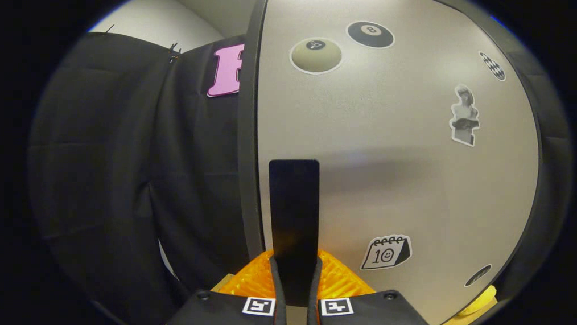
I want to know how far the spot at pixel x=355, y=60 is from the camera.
0.128 m
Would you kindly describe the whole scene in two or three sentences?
A wide-angle view shows a smooth, silvery-beige panel with several small decorations, including billiard balls and a calendar page. Black cloth hangs on the left, with a pink letter-shaped item near the panel's edge. At the bottom, a gripper with orange fingers and black-and-white square markers is around a long dark object.
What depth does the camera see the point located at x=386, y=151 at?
0.124 m
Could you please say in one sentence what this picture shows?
A gripper with orange fingers holds a dark, rectangular object in front of a light metallic surface decorated with stickers or magnets, with black fabric hanging to the left.
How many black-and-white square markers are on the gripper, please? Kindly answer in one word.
Two
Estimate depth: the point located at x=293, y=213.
0.108 m
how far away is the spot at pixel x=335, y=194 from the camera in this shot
0.135 m
